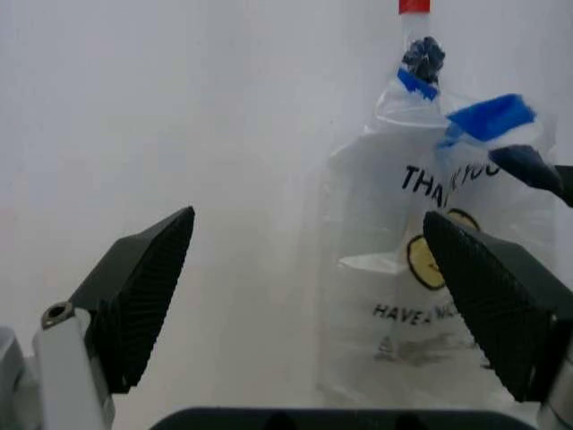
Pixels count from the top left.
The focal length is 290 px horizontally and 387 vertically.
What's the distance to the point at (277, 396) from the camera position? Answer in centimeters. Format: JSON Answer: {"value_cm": 52.0}
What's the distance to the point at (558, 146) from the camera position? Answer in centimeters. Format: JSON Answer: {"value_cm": 50.1}
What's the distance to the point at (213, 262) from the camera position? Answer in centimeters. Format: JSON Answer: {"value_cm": 47.7}
